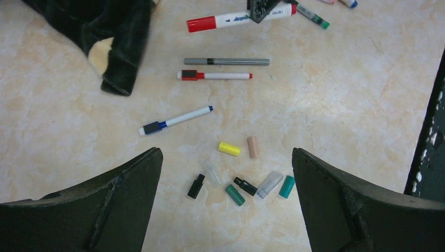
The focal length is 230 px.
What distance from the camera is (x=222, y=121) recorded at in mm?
336

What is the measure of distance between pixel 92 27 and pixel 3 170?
0.250m

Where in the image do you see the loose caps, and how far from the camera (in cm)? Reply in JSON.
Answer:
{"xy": [286, 186], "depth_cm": 31.1}

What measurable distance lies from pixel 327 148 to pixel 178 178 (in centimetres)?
21.8

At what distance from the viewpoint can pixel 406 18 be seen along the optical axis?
35.4 centimetres

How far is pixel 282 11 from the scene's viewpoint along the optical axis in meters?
0.247

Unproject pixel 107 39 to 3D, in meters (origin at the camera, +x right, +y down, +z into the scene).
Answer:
(-0.172, -0.125, 0.326)

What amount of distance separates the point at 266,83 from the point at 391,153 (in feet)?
0.674

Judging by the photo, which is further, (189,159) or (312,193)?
(189,159)

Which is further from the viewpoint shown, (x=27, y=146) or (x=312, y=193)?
(x=27, y=146)

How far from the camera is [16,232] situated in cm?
5.0

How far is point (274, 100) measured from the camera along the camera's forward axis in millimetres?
339

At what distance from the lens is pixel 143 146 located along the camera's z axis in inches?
13.10

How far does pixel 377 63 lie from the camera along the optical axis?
13.51 inches

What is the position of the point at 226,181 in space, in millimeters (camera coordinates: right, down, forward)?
(1, 78, 321)

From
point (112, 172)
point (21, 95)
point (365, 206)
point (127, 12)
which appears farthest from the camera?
point (21, 95)

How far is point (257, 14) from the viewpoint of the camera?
23.6 cm

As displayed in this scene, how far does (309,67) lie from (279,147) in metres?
0.131
